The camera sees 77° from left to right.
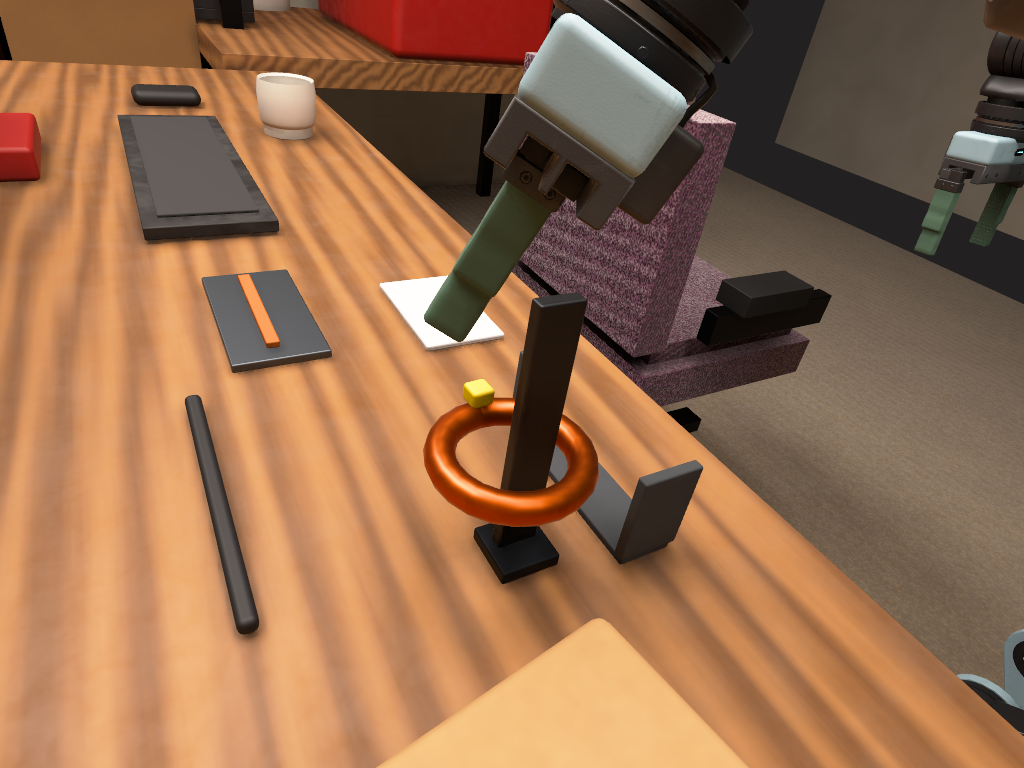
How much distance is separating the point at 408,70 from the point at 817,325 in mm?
1885

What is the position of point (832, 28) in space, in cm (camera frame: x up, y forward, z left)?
(273.2, 493.9, -246.3)

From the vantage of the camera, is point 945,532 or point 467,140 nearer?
point 945,532

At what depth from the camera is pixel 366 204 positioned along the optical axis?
105.9 cm

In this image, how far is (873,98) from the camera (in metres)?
4.77

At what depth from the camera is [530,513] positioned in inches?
15.48

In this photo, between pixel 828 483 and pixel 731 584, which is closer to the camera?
pixel 731 584

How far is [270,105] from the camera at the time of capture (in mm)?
1240

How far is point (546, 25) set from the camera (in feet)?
6.90

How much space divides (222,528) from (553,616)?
247 millimetres

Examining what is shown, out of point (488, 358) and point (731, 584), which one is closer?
point (731, 584)

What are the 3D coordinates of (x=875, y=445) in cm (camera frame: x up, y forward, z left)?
(-19.3, 202.1, -114.3)

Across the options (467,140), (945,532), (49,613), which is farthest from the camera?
(467,140)

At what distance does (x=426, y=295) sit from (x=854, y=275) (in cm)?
303.8

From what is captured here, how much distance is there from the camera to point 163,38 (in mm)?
1989

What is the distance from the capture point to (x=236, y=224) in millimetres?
883

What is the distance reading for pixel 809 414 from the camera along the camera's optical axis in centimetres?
211.6

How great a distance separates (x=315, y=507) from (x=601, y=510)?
0.767 feet

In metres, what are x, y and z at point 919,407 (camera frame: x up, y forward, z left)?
(-0.082, 2.246, -1.424)

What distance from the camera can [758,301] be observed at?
1071 millimetres

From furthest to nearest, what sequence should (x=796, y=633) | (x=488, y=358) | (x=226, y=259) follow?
1. (x=226, y=259)
2. (x=488, y=358)
3. (x=796, y=633)

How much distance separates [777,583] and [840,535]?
1.34m

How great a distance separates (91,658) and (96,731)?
0.05m
